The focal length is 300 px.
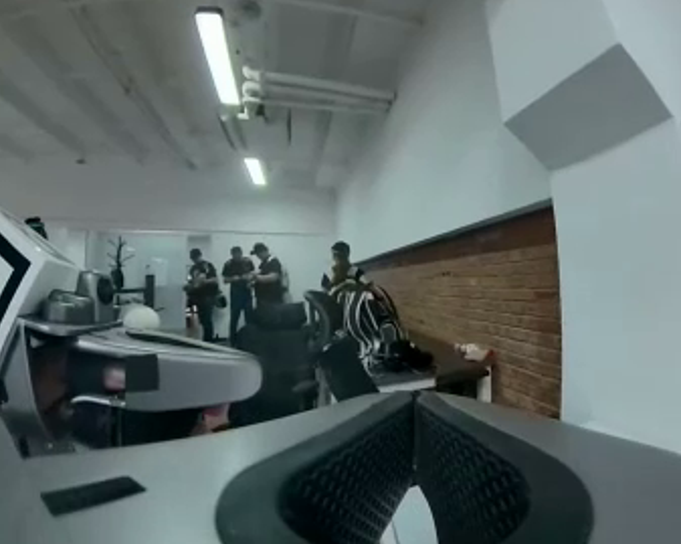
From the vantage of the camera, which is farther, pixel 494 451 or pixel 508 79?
pixel 508 79

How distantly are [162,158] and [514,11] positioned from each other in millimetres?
6401

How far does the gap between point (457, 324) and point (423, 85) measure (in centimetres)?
164.6

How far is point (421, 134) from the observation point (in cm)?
189.9

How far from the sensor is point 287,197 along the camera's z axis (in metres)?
5.570

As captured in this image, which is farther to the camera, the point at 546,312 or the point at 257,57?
the point at 257,57

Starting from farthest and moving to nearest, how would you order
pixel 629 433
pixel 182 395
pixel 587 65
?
pixel 629 433 → pixel 587 65 → pixel 182 395

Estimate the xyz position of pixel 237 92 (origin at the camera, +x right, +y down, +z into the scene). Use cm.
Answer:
(-102.6, -161.4, 259.3)

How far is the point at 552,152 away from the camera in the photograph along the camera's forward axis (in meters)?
0.681

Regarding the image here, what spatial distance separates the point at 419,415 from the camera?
103 mm

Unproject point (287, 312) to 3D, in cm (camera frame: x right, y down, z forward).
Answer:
(-32.7, 25.0, 195.0)

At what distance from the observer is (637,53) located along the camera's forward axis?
1.088 feet

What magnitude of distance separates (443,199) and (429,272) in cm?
70.2

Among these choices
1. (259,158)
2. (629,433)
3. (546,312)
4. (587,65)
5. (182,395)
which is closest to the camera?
(182,395)

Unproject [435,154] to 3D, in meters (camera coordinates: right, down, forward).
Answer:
(0.554, -0.712, 1.691)

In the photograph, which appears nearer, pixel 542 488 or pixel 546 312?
pixel 542 488

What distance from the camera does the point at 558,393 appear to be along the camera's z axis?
0.939m

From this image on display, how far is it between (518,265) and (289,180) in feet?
16.428

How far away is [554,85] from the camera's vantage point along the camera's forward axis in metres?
0.520

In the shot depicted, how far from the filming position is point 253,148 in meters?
4.092

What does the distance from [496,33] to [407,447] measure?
3.705 feet

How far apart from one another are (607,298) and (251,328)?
1.790m

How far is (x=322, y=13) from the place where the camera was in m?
2.024
